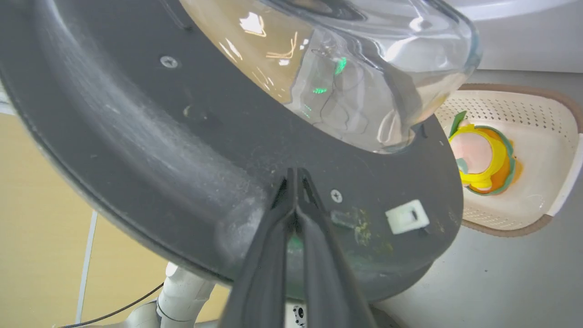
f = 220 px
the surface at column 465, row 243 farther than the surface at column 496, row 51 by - 9.2 cm
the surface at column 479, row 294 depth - 44.0 cm
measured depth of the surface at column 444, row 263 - 50.5 cm
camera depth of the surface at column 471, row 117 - 48.5 cm
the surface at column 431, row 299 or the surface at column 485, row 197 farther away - The surface at column 431, row 299
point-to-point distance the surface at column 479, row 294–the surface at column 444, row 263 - 8.1 cm
